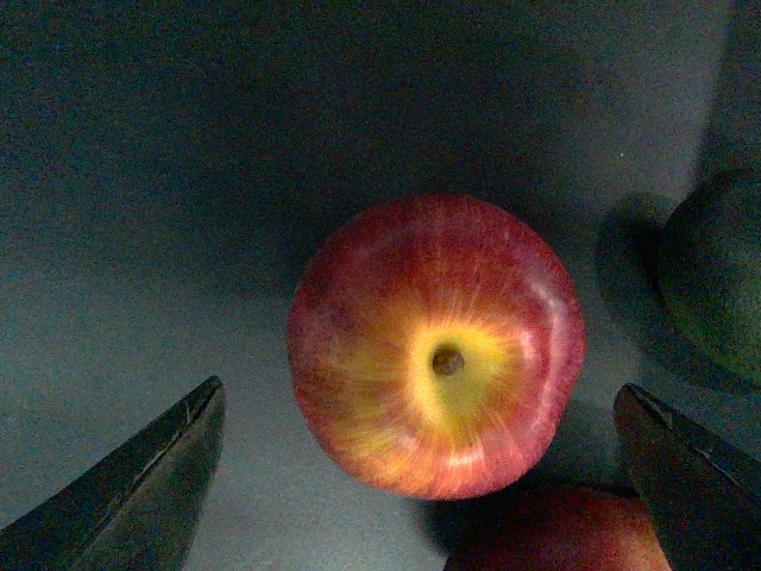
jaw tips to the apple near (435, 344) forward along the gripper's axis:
0.5 cm.
